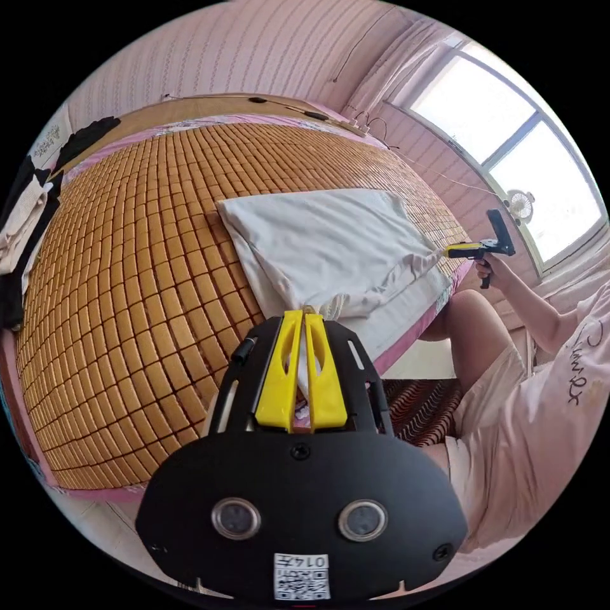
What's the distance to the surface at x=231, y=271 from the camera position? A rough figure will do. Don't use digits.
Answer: nine inches
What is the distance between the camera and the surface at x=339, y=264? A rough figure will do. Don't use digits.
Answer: eleven inches
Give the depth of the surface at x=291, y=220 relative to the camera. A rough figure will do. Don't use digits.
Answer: eleven inches
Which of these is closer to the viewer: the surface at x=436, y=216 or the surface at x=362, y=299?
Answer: the surface at x=362, y=299
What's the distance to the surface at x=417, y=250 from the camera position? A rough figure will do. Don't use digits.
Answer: sixteen inches
